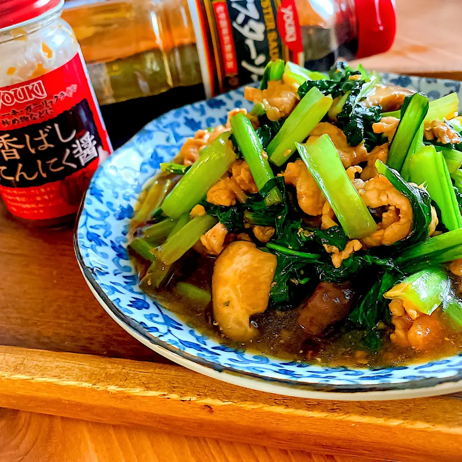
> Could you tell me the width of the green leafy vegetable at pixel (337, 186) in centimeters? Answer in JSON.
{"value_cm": 1.1}
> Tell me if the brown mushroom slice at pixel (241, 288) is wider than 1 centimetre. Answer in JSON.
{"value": true}
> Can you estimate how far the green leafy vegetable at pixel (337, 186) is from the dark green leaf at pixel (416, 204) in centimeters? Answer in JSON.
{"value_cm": 3.1}
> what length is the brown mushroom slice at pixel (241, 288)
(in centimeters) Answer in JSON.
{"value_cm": 4.0}
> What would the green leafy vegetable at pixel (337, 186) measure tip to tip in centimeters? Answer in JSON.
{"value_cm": 4.4}
